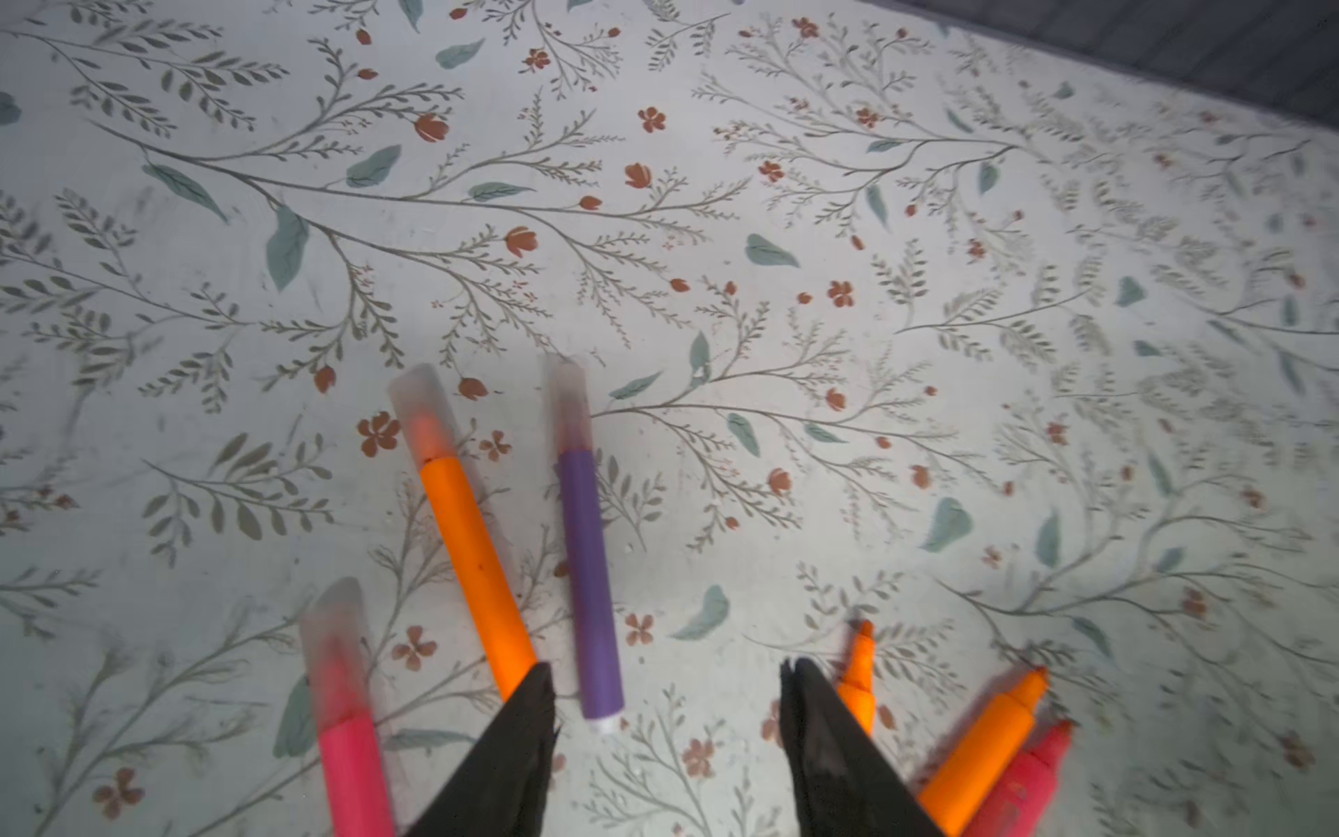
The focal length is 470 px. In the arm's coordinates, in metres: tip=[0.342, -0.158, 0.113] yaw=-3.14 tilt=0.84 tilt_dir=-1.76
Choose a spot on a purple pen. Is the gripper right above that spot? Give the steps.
Purple pen: pixel (593, 605)
Spot straight below the gripper: (616, 650)
Gap right in the picture: about -0.009 m
Gap up in the picture: about 0.014 m
Picture right, in the arm's axes = (cos(yaw), sin(yaw)) = (cos(-3.14), sin(-3.14)) = (-1.000, -0.002)
Picture up, in the arm's axes = (-sin(yaw), cos(yaw)) = (0.002, -1.000)
Move = gap right * picture right + gap up * picture up = -0.009 * (-1.000, -0.002) + 0.014 * (0.002, -1.000) = (0.009, -0.014) m
Target = tip + move = (0.342, -0.158) + (0.009, -0.014) = (0.351, -0.172) m
Distance to move = sqrt(0.009^2 + (-0.014)^2) = 0.017 m
Lined up (within 0.02 m)? 0.017 < 0.02, so yes
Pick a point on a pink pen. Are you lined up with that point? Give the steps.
Pink pen: pixel (332, 626)
Spot straight below the gripper: (616, 650)
Gap right in the picture: about -0.098 m
Gap up in the picture: about 0.008 m
Picture right, in the arm's axes = (cos(yaw), sin(yaw)) = (cos(-3.14), sin(-3.14)) = (-1.000, -0.002)
Picture up, in the arm's axes = (-sin(yaw), cos(yaw)) = (0.002, -1.000)
Move = gap right * picture right + gap up * picture up = -0.098 * (-1.000, -0.002) + 0.008 * (0.002, -1.000) = (0.098, -0.008) m
Target = tip + move = (0.342, -0.158) + (0.098, -0.008) = (0.440, -0.166) m
Distance to move = sqrt(0.098^2 + (-0.008)^2) = 0.098 m
Lined up (within 0.02 m)? 0.098 >= 0.02, so no
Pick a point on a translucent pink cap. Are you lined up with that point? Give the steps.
Translucent pink cap: pixel (420, 408)
Spot straight below the gripper: (616, 650)
Gap right in the picture: about -0.082 m
Gap up in the picture: about 0.085 m
Picture right, in the arm's axes = (cos(yaw), sin(yaw)) = (cos(-3.14), sin(-3.14)) = (-1.000, -0.002)
Picture up, in the arm's axes = (-sin(yaw), cos(yaw)) = (0.002, -1.000)
Move = gap right * picture right + gap up * picture up = -0.082 * (-1.000, -0.002) + 0.085 * (0.002, -1.000) = (0.082, -0.085) m
Target = tip + move = (0.342, -0.158) + (0.082, -0.085) = (0.424, -0.243) m
Distance to move = sqrt(0.082^2 + (-0.085)^2) = 0.118 m
Lined up (within 0.02 m)? 0.118 >= 0.02, so no
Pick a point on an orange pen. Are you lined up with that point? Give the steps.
Orange pen: pixel (964, 780)
Spot straight below the gripper: (616, 650)
Gap right in the picture: about 0.142 m
Gap up in the picture: about -0.048 m
Picture right, in the arm's axes = (cos(yaw), sin(yaw)) = (cos(-3.14), sin(-3.14)) = (-1.000, -0.002)
Picture up, in the arm's axes = (-sin(yaw), cos(yaw)) = (0.002, -1.000)
Move = gap right * picture right + gap up * picture up = 0.142 * (-1.000, -0.002) + (-0.048) * (0.002, -1.000) = (-0.142, 0.048) m
Target = tip + move = (0.342, -0.158) + (-0.142, 0.048) = (0.200, -0.110) m
Distance to move = sqrt((-0.142)^2 + 0.048^2) = 0.150 m
Lined up (within 0.02 m)? 0.150 >= 0.02, so no
